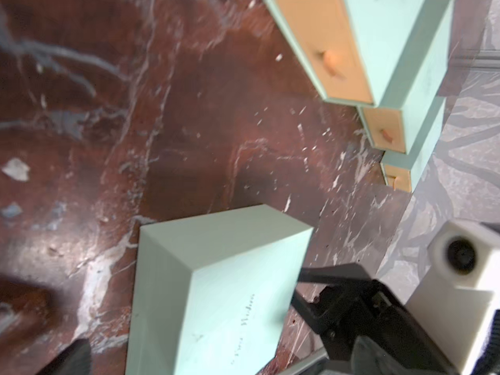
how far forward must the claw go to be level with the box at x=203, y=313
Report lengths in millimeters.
11
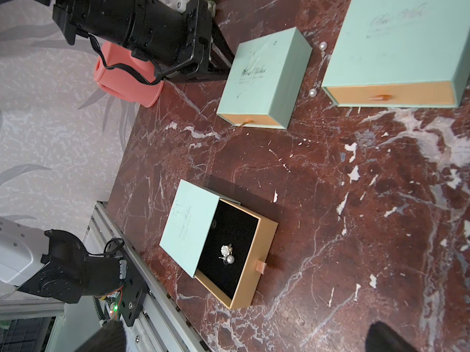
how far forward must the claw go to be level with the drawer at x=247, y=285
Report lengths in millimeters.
116
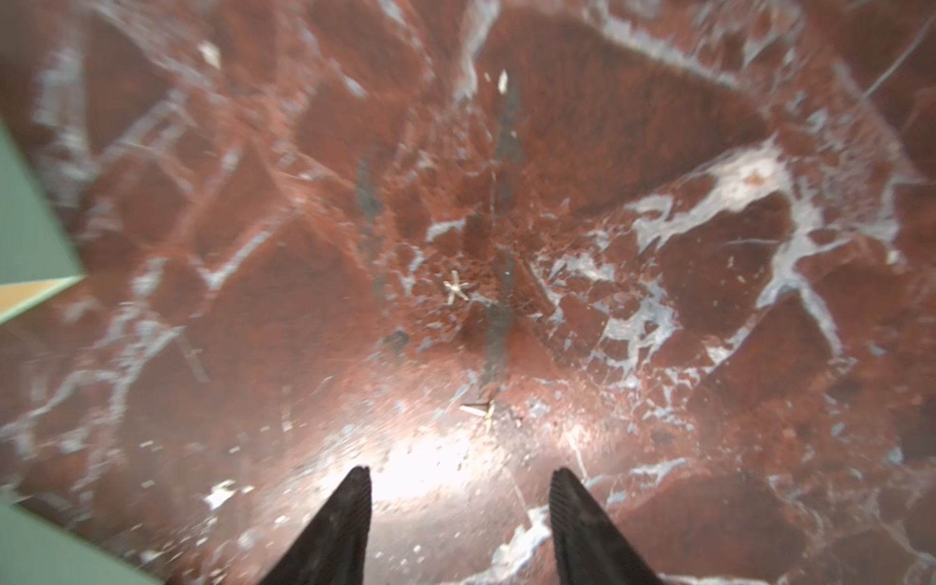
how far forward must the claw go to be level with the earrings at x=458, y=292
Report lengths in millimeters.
48
